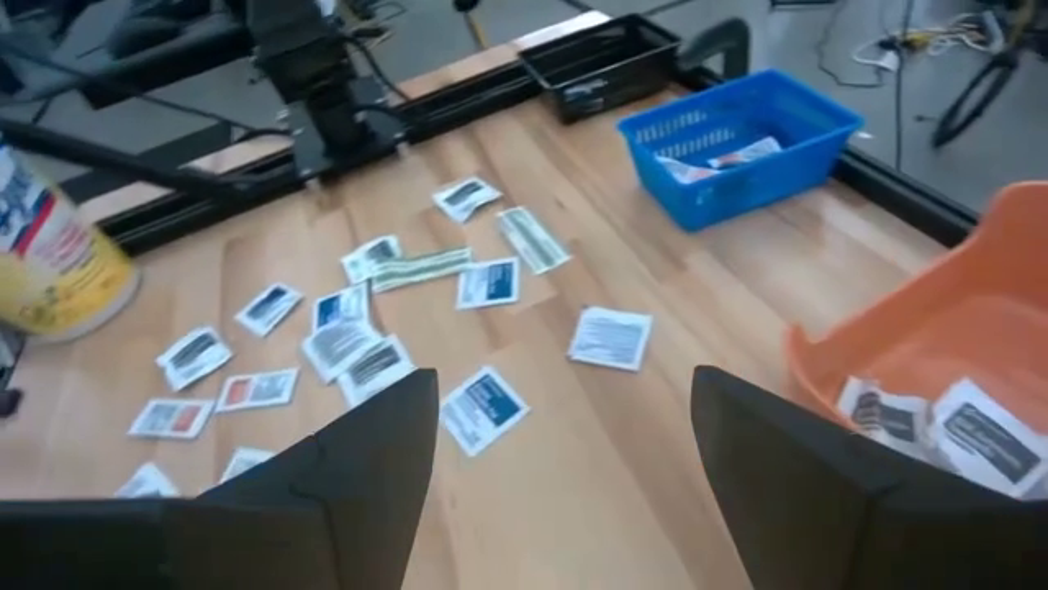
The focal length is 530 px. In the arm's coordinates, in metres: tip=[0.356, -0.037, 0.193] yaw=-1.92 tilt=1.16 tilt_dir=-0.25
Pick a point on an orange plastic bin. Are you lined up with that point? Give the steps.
Orange plastic bin: pixel (958, 326)
Where the gripper would land if lowered straight down: below the image
Gap right in the image ≈ 0.219 m
Gap up in the image ≈ 0.149 m
Image right, in the arm's axes = (cos(yaw), sin(yaw)) = (cos(-1.92), sin(-1.92)) = (-0.342, -0.940)
Image up, in the arm's axes = (-sin(yaw), cos(yaw)) = (0.940, -0.342)
Move = gap right * image right + gap up * image up = 0.219 * (-0.342, -0.940) + 0.149 * (0.940, -0.342) = (0.065, -0.257) m
New position = tip + move = (0.356, -0.037) + (0.065, -0.257) = (0.421, -0.294) m
Distance to move = sqrt(0.065^2 + (-0.257)^2) = 0.265 m
Lined up (within 0.02 m)? 0.265 >= 0.02, so no
